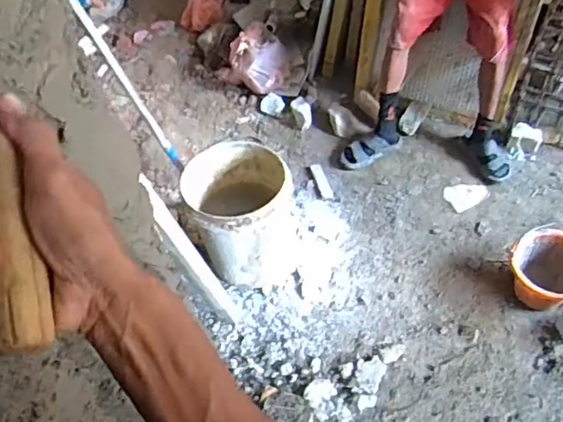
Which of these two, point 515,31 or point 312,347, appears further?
point 515,31

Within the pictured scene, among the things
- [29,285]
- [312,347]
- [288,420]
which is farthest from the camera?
[312,347]

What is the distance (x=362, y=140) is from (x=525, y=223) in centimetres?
68.6

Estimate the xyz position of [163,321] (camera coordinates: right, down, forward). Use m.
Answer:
(-0.068, 0.066, 0.309)

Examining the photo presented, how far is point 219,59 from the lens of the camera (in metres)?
2.468

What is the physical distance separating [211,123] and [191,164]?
0.676m

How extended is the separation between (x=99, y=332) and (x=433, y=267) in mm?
1610

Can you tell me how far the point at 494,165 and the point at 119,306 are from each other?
6.288ft

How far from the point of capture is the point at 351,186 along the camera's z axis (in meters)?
2.013

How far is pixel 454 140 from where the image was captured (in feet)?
6.963

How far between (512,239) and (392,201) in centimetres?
44.7

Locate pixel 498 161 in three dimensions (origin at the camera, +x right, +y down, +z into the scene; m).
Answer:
(0.830, -0.182, 2.012)

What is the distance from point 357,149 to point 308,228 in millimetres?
395

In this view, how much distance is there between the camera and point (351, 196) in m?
1.987

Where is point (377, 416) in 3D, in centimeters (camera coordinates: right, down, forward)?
(28.2, 60.1, 146.9)

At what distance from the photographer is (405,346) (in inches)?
63.56

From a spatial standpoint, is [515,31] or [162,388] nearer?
[162,388]

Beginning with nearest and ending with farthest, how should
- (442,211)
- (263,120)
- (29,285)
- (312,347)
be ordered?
1. (29,285)
2. (312,347)
3. (442,211)
4. (263,120)

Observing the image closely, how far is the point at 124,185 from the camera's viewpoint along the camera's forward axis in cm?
58.0

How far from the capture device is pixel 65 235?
0.292 m

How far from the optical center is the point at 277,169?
5.478 feet

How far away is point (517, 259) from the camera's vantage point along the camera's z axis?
5.621ft
